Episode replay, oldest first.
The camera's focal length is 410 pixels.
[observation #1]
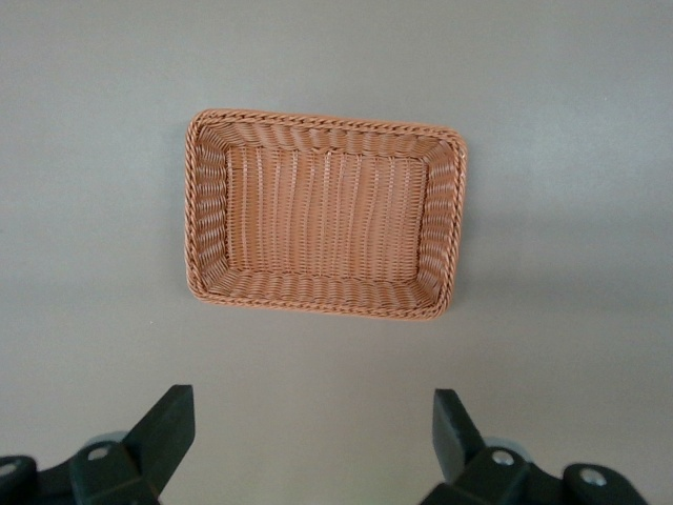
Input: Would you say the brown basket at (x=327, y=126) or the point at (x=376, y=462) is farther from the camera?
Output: point at (x=376, y=462)
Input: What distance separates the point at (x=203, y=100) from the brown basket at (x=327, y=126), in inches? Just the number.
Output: 7.4
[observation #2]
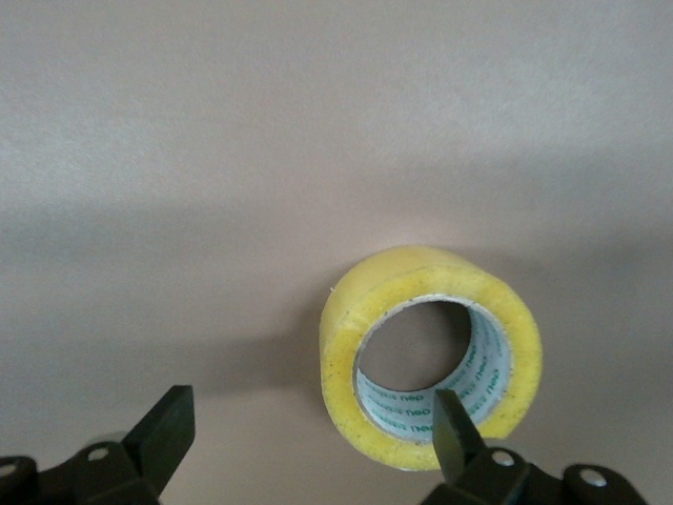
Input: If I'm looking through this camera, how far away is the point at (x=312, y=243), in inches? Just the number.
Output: 9.0
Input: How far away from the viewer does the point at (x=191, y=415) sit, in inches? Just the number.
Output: 5.9
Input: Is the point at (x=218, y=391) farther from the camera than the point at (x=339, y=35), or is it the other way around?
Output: point at (x=218, y=391)
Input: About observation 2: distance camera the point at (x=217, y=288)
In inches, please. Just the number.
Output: 9.0
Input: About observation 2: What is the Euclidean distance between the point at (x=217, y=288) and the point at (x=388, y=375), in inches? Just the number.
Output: 4.4
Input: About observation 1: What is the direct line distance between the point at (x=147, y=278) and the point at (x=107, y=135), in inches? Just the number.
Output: 8.1
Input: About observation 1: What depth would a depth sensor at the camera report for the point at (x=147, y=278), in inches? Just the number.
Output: 23.3
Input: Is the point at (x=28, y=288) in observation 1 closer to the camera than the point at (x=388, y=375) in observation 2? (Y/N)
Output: N
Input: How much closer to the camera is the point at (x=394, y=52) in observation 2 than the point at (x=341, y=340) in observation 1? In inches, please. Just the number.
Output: 15.6
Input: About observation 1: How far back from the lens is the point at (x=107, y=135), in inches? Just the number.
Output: 22.0
